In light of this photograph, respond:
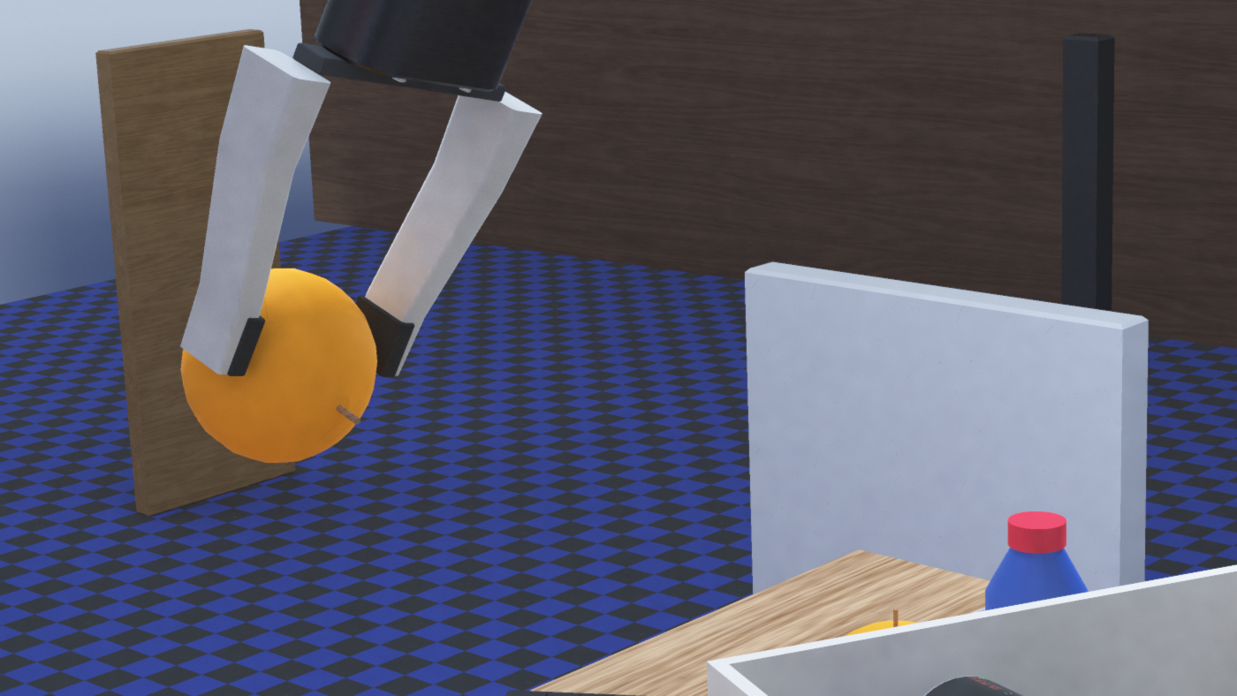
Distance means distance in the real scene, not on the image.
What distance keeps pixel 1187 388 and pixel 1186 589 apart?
3.546m

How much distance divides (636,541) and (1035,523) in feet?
8.671

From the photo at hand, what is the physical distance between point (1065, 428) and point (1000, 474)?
0.091m

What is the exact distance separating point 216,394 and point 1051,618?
494mm

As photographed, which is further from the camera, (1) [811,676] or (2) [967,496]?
(2) [967,496]

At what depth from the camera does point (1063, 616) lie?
118.1cm

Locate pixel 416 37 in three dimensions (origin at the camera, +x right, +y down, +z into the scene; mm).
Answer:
(-66, -102, 809)

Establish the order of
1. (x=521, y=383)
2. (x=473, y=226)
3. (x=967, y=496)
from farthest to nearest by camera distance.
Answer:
(x=521, y=383)
(x=967, y=496)
(x=473, y=226)

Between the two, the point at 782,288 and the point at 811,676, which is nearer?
the point at 811,676

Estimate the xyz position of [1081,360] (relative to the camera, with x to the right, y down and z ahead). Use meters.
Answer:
(0.424, 0.012, 2.258)

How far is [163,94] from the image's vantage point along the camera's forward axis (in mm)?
4017

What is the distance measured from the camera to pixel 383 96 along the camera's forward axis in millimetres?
6362

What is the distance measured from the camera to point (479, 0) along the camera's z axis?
82.3 cm

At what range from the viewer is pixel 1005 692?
1112 millimetres

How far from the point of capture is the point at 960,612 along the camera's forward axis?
1.514 metres

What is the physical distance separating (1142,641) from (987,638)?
0.087 meters

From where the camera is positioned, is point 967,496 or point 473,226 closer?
point 473,226

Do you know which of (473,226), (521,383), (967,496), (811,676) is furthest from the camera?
(521,383)

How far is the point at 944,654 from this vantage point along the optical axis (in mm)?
1161

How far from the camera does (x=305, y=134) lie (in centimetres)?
79.9

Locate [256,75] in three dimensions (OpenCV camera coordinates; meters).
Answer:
(-0.116, -0.088, 0.792)

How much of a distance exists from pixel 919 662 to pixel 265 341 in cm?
43.8

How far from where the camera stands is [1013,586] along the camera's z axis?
126.8cm
